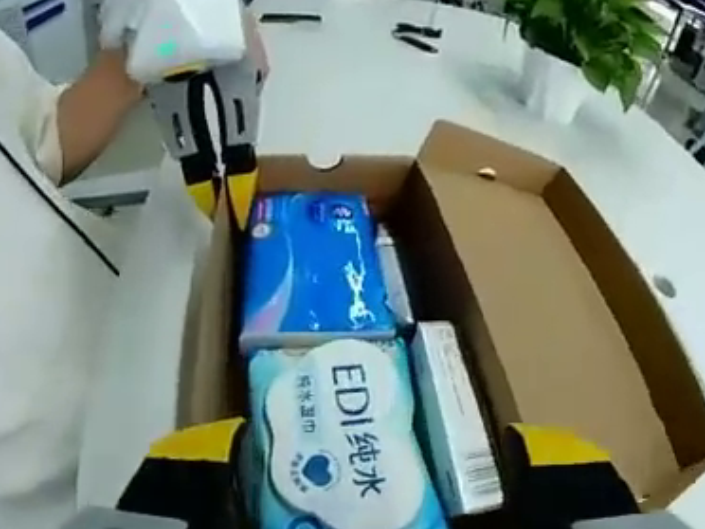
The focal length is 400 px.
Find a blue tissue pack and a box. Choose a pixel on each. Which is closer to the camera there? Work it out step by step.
Blue tissue pack: at (313, 279), depth ≈ 26.3 cm
Box: at (451, 431), depth ≈ 19.8 cm
Comparison: 19.8 < 26.3
Closer to the camera: box
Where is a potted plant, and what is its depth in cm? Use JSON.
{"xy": [590, 33], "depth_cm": 53.3}
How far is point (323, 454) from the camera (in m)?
0.181
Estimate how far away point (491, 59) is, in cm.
93.7
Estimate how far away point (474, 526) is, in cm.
17.6
